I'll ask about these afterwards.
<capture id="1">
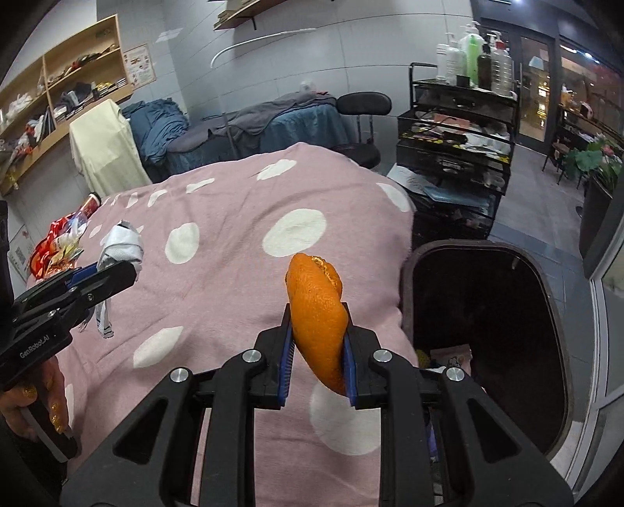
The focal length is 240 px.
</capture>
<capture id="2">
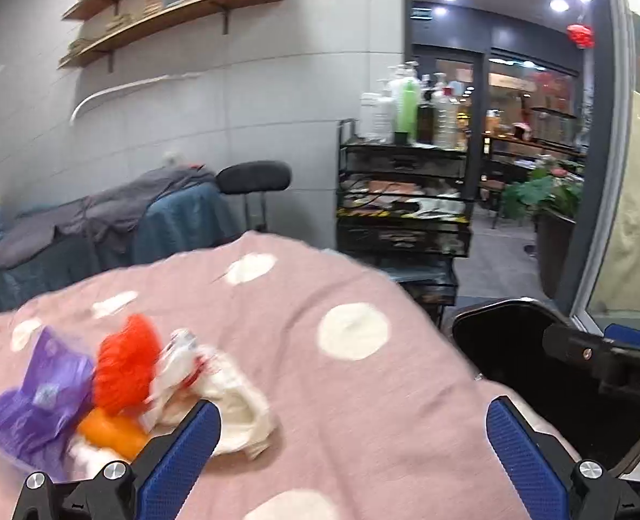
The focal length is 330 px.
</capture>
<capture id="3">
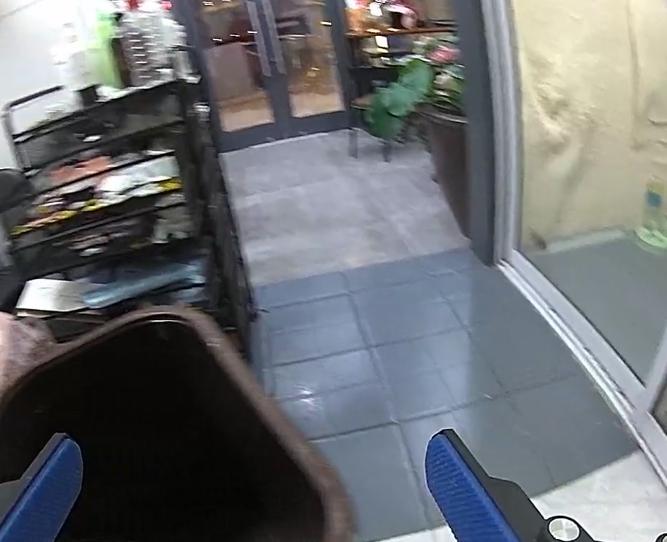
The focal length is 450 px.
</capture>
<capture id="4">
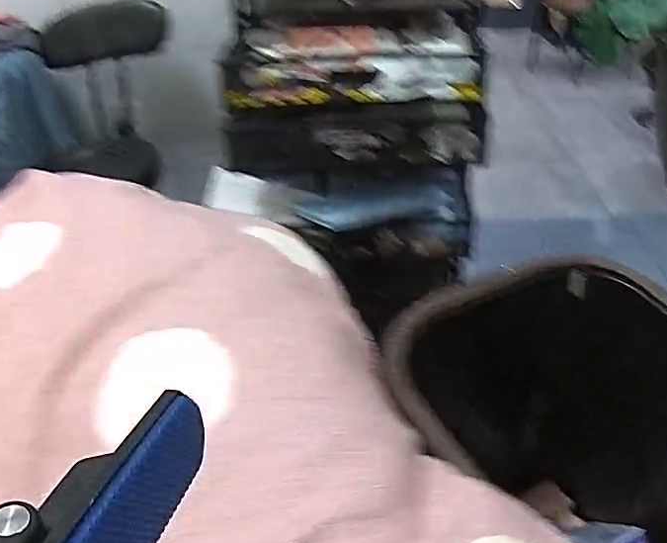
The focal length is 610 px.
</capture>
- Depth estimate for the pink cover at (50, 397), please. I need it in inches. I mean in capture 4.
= 10.8
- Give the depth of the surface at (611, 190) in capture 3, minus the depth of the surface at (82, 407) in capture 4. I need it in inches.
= 48.2
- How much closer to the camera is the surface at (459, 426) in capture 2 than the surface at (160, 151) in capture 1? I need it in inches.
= 51.7
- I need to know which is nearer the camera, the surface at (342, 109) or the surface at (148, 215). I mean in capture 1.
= surface at (148, 215)
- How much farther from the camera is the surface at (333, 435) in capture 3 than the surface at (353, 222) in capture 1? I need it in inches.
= 30.4
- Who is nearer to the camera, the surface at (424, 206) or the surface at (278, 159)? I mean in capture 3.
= surface at (424, 206)
